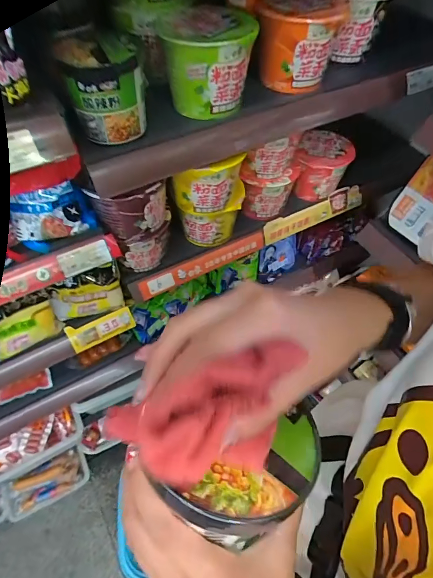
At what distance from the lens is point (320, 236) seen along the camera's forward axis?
1068 millimetres

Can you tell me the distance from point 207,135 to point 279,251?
58.2 centimetres

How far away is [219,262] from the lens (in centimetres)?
79.8

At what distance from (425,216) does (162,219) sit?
528mm

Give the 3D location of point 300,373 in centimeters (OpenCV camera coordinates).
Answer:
(4.5, 4.6, 19.2)

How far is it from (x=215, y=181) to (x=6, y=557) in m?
1.397

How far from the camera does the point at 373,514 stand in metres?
0.252

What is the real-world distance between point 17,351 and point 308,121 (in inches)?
27.13

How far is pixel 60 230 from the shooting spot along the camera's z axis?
21.01 inches

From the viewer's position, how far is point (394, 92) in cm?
66.5

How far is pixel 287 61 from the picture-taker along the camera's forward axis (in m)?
0.596

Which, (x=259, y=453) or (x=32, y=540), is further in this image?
(x=32, y=540)

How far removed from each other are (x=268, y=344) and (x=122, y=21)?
0.631 m

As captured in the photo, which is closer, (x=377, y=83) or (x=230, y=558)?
(x=230, y=558)

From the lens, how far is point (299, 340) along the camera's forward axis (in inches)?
7.51

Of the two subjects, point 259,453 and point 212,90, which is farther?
point 212,90

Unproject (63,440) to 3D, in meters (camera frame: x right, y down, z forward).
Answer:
(-0.417, 0.412, 0.964)

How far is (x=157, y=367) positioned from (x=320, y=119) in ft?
2.041

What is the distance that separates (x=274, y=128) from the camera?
58.7 centimetres

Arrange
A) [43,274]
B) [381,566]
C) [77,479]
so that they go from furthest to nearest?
[77,479] → [43,274] → [381,566]

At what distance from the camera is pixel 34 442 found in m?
0.951

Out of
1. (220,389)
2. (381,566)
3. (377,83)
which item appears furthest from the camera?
(377,83)

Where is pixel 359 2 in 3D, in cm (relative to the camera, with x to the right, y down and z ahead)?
(23.7, -47.5, 58.7)
